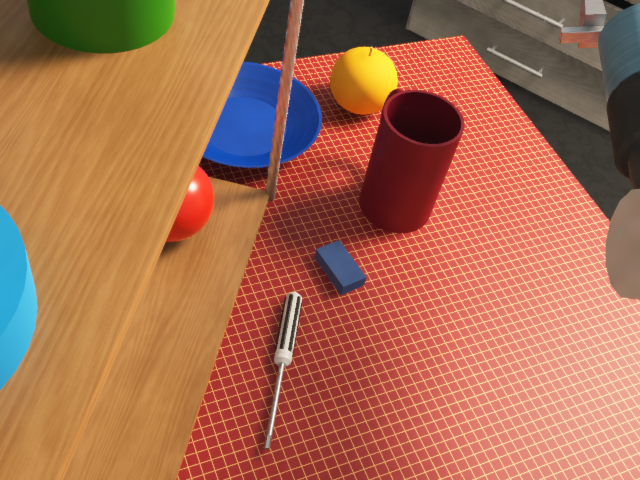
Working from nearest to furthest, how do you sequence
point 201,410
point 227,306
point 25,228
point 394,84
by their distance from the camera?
point 25,228, point 201,410, point 227,306, point 394,84

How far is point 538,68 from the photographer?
73.02 inches

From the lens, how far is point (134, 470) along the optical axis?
524mm

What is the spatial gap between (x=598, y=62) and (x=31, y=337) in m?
1.691

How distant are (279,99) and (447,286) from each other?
221 mm

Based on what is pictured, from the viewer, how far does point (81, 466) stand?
0.520m

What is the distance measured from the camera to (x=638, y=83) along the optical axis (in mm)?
491

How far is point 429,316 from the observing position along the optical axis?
65.1 cm

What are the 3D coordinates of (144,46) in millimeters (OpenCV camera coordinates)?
(-85, -93, 367)

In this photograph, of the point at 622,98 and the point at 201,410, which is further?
the point at 201,410

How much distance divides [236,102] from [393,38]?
1.288m

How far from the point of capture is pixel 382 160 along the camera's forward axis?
65.3cm

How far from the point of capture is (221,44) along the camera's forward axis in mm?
377

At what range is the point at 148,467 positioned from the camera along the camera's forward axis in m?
0.527

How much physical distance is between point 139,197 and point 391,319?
0.371 meters

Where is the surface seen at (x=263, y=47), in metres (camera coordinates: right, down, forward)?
(-0.139, -0.475, 1.876)

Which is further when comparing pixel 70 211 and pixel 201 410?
pixel 201 410
